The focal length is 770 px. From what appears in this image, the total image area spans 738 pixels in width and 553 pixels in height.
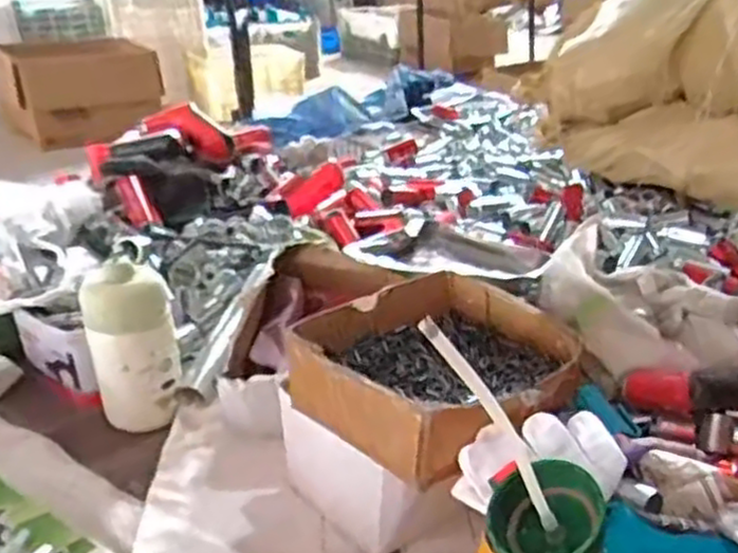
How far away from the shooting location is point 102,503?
623 millimetres

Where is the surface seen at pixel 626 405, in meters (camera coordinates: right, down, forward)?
(0.226, 0.112, 0.641)

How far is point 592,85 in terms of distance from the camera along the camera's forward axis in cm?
118.4

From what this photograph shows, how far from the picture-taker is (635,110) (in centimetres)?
112.6

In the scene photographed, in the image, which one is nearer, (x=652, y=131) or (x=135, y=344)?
(x=135, y=344)

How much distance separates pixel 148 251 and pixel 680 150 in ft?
2.469

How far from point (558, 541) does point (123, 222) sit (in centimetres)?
64.2

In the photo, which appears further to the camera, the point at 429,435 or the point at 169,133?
the point at 169,133

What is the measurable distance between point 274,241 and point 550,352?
417 mm

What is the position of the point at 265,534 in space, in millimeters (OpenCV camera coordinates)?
(-77, 199, 593)

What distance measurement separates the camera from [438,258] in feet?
2.864

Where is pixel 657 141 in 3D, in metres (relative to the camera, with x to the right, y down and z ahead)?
(0.439, -0.206, 1.138)

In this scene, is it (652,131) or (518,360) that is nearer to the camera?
(518,360)

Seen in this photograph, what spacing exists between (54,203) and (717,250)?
30.97 inches

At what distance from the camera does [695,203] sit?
1.111 meters

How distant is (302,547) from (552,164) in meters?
0.925

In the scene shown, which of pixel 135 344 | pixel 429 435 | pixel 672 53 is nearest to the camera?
pixel 429 435

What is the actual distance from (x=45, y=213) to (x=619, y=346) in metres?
0.623

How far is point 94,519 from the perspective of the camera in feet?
1.994

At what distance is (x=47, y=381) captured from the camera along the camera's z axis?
30.70 inches

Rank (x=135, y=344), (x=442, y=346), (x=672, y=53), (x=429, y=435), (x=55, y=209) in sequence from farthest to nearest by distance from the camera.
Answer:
(x=672, y=53) > (x=55, y=209) > (x=135, y=344) > (x=429, y=435) > (x=442, y=346)

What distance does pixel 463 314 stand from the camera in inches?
25.05

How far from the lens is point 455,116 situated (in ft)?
5.535
